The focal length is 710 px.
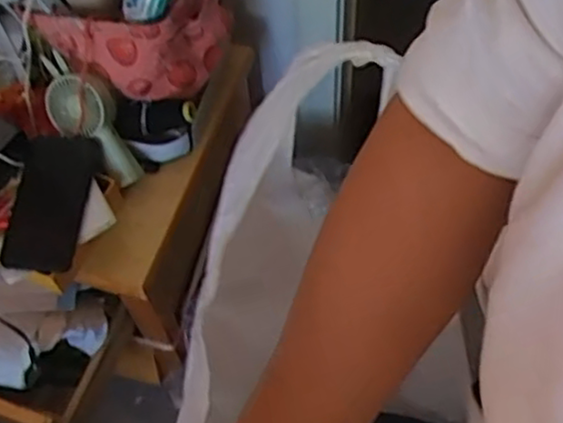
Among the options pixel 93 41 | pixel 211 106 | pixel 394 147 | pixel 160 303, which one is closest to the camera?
pixel 394 147

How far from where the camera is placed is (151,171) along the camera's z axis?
89.6 cm

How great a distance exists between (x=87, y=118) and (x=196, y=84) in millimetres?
141

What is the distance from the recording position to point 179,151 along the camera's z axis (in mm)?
877

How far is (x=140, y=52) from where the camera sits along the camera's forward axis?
79.2 cm

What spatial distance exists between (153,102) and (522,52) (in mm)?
660

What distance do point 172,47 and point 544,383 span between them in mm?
653

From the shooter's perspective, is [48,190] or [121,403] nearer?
[48,190]

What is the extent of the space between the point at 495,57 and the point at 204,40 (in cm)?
62.9

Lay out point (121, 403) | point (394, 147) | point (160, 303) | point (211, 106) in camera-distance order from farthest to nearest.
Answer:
point (121, 403) → point (160, 303) → point (211, 106) → point (394, 147)

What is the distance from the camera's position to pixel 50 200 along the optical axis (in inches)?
41.55

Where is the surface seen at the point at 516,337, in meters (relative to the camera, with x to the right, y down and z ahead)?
(0.085, 0.046, 0.254)

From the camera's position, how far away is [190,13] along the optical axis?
80.2cm

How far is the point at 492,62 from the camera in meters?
0.27

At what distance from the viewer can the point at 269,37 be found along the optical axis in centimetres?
108.2

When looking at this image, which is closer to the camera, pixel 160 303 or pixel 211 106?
pixel 211 106

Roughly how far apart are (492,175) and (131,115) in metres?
0.63

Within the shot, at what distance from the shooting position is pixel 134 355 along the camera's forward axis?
1085 millimetres

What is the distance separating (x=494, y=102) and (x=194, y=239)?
74.4cm

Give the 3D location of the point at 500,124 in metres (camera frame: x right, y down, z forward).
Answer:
(0.090, -0.036, 0.287)

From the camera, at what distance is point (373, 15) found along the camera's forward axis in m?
1.58

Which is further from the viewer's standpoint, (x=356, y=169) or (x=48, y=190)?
(x=48, y=190)

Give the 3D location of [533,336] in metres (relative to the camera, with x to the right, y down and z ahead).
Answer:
(0.088, 0.043, 0.245)
